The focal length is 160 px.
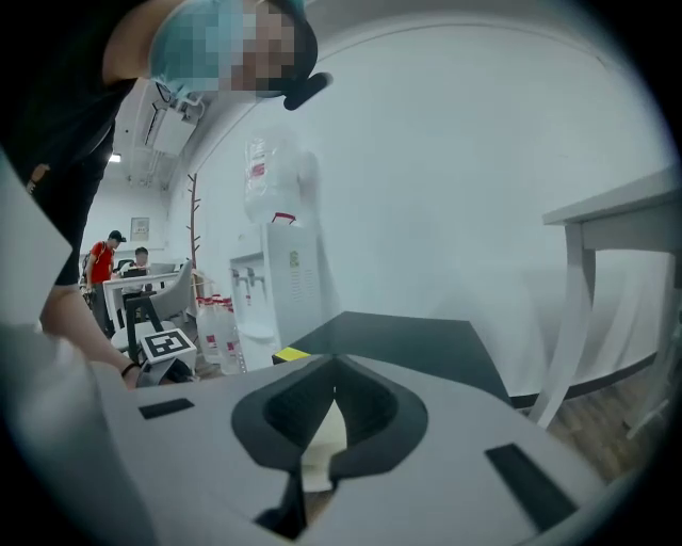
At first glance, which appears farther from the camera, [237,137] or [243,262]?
[237,137]

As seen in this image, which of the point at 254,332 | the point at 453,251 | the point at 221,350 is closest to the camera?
the point at 453,251

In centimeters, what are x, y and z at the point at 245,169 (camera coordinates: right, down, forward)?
(-40.5, -45.6, 57.1)

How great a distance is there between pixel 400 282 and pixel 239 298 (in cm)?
66.2

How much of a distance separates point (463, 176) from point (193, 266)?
196.5cm

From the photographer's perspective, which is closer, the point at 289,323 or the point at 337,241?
the point at 289,323

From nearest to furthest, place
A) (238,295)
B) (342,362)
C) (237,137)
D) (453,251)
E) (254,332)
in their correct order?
1. (342,362)
2. (453,251)
3. (254,332)
4. (238,295)
5. (237,137)

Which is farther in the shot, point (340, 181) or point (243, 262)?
point (340, 181)

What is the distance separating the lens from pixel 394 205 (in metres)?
0.559

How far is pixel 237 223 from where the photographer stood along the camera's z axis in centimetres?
102.9

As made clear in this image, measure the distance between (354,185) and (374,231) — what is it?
0.223m

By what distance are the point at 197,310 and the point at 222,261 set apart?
1.451 ft

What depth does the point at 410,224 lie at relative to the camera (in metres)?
0.542

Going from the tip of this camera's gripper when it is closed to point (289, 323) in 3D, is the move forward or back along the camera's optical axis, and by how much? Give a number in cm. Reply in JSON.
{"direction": "forward", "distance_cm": 44.5}

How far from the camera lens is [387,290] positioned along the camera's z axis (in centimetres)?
60.4

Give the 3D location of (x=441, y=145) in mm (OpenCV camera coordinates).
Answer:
(385, -481, 448)

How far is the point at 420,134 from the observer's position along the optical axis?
1.562 ft

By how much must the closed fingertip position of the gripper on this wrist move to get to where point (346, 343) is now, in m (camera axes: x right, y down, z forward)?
(0.025, 0.108, 0.247)

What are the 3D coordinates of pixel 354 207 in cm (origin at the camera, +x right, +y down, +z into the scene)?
(6.4, -27.4, 63.3)

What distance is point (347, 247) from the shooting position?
0.662 m

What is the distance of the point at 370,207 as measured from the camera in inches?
23.74

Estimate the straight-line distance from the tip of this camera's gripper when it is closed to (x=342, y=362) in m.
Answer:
0.014

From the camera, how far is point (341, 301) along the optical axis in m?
0.698

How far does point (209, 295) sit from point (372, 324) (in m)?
1.575

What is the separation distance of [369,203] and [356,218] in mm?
79

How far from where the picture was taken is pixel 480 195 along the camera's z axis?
0.418 metres

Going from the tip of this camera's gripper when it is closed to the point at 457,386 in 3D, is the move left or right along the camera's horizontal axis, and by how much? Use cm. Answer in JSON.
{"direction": "right", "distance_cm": 6.5}
